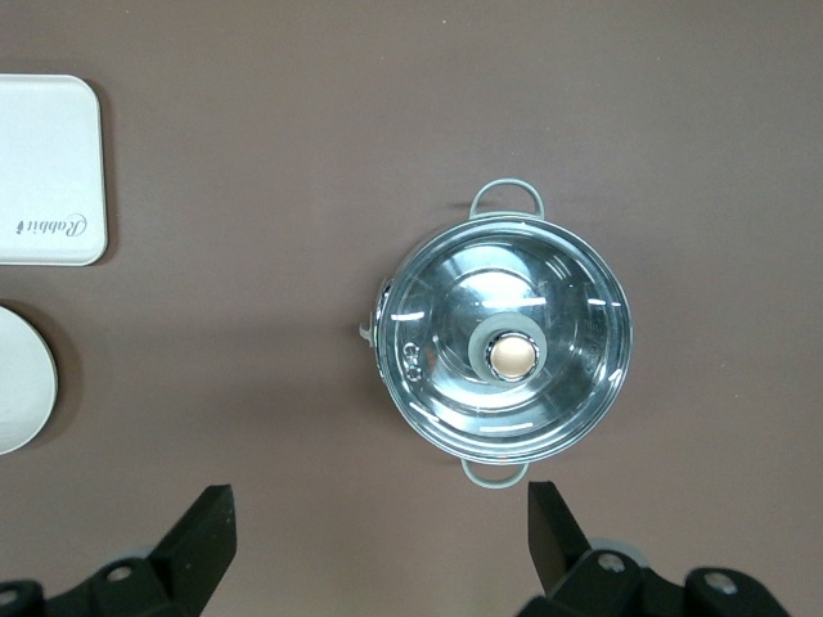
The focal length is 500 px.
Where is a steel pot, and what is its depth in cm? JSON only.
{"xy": [498, 330], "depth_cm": 42.6}
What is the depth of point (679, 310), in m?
0.593
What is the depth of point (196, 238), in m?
0.600
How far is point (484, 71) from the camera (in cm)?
56.6
